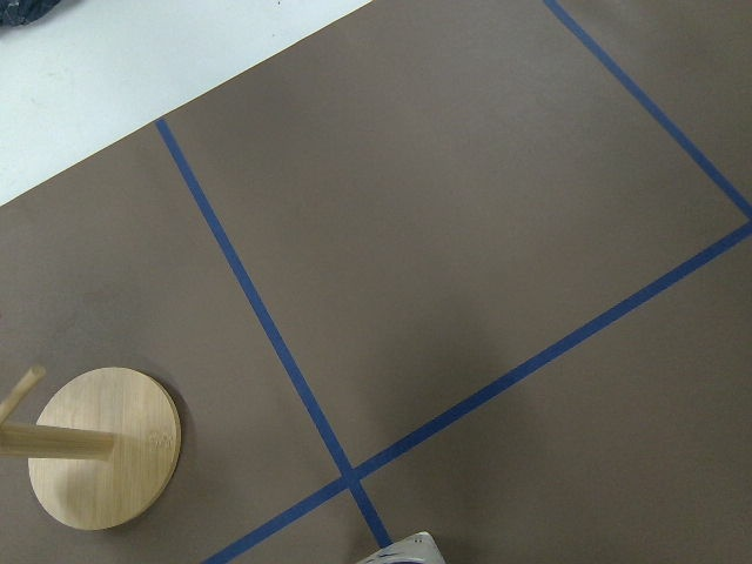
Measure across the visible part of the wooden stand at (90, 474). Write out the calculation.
Physical size ≈ 12.4 cm
Endpoints: (90, 373), (90, 529)
Size in the image = 529 − 373 = 156 px
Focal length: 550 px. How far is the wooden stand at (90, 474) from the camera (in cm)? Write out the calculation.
Distance from the camera = focal length × physical size ÷ size in the image = 550 × 12.4 ÷ 156 = 43.7 cm
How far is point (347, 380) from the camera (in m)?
0.452
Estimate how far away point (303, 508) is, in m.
0.425
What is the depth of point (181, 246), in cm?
50.8
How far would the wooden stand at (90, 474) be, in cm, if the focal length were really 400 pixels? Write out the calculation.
Distance from the camera = focal length × physical size ÷ size in the image = 400 × 12.4 ÷ 156 = 31.8 cm
